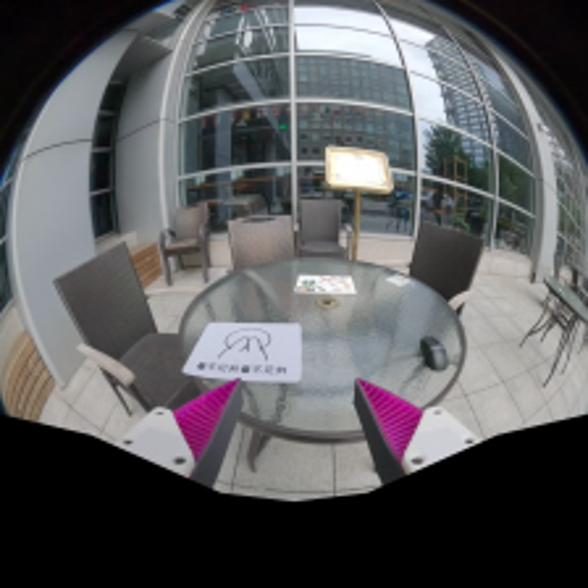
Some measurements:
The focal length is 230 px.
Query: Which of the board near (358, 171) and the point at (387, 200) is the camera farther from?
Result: I think the point at (387, 200).
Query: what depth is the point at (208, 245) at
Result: It's 3098 mm away.
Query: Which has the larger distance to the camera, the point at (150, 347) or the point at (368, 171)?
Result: The point at (368, 171), I'd say.
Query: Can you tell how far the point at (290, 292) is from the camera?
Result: The depth is 808 mm.
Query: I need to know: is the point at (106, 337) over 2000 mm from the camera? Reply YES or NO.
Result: NO
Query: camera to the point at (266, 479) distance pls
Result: Somewhere near 779 mm.
